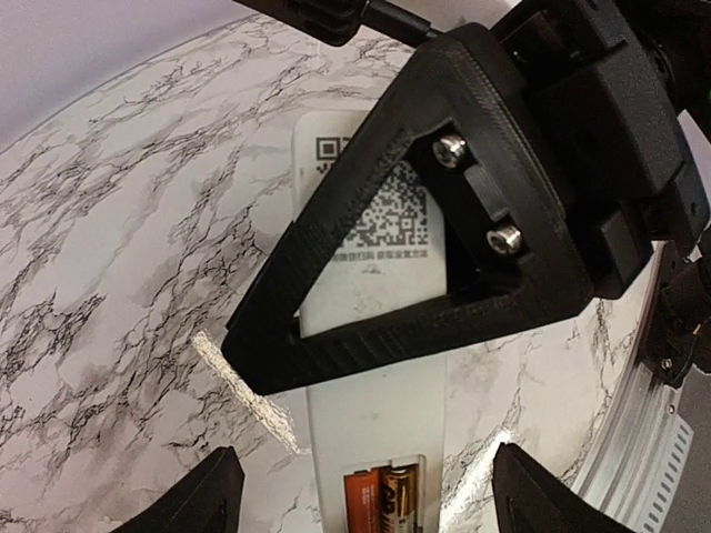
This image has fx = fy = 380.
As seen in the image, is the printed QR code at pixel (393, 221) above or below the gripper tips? above
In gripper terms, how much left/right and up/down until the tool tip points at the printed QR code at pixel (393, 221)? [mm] right: 6 mm; up: 63 mm
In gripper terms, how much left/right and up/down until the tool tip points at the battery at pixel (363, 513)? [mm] left: 1 mm; down: 12 mm
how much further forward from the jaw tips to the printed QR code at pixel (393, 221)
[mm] about 18 mm
